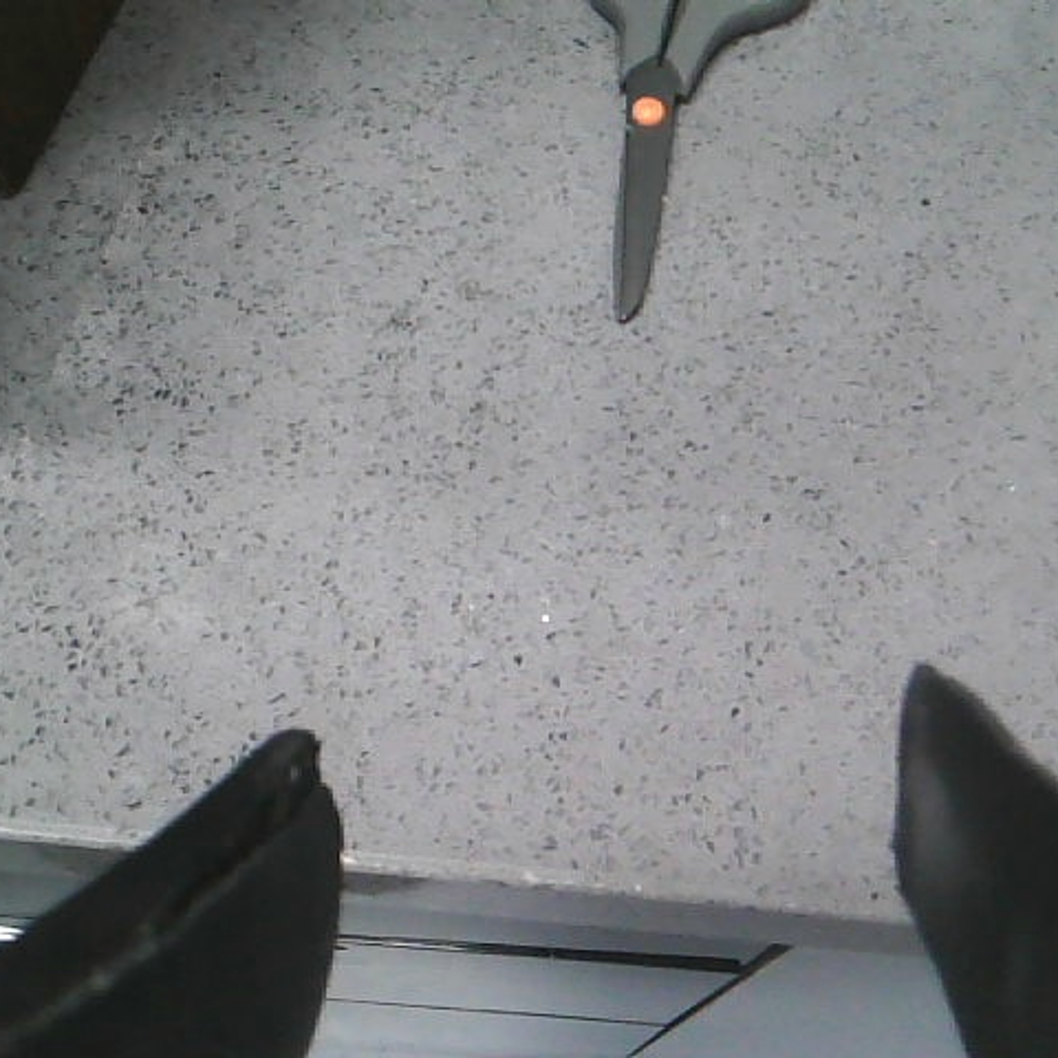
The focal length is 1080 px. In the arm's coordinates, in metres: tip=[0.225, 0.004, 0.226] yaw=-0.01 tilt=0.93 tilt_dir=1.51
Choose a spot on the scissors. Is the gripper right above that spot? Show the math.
Scissors: at (668, 38)
Going straight down, the gripper lands at: (586, 989)
Offset right in the picture ≈ 0.027 m
Offset up in the picture ≈ 0.288 m
Picture right, in the arm's axes = (cos(yaw), sin(yaw)) = (cos(-0.01), sin(-0.01)) = (1.000, -0.010)
Picture up, in the arm's axes = (-sin(yaw), cos(yaw)) = (0.010, 1.000)
Move = offset right × picture right + offset up × picture up = 0.027 × (1.000, -0.010) + 0.288 × (0.010, 1.000) = (0.030, 0.288) m
New position = tip + move = (0.225, 0.004) + (0.030, 0.288) = (0.255, 0.292) m
Distance to move = √(0.030² + 0.288²) = 0.290 m
Lined up (within 0.02 m)? 0.290 ≥ 0.02, so no
